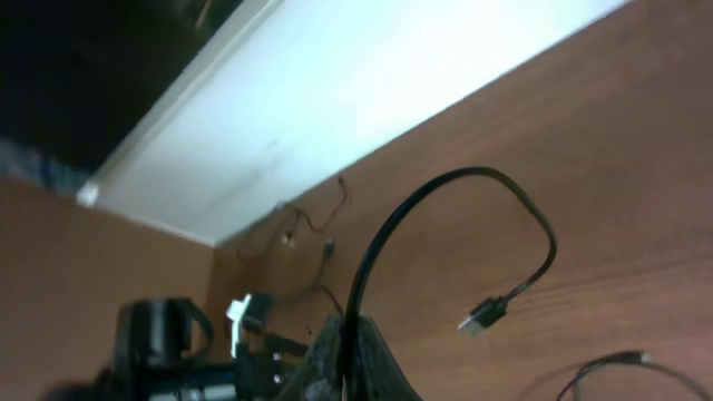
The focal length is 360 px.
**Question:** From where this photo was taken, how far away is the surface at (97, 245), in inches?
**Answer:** ~36.0 in.

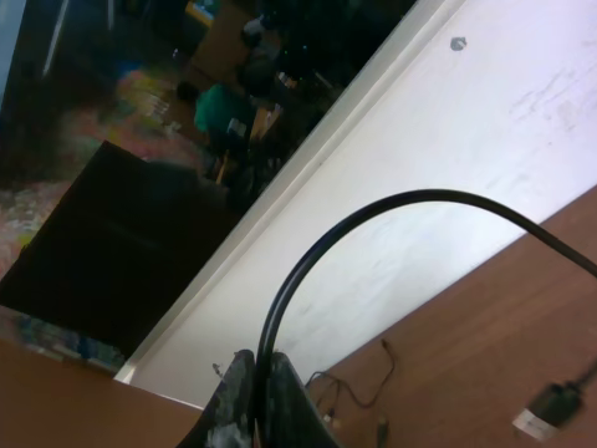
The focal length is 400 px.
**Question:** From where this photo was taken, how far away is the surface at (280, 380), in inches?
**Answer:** ~3.0 in.

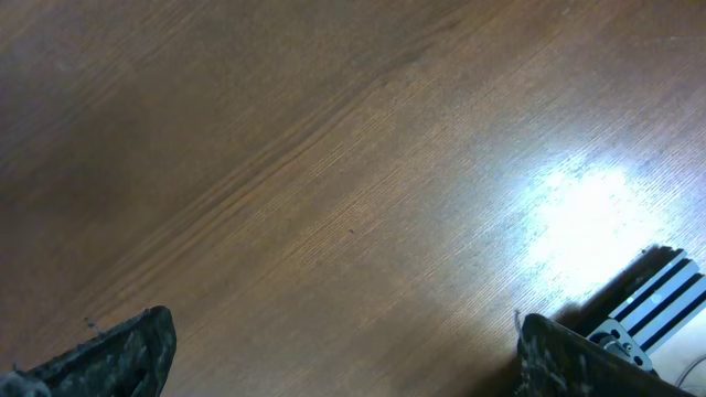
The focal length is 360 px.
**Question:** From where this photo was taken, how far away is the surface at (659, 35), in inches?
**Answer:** ~14.7 in.

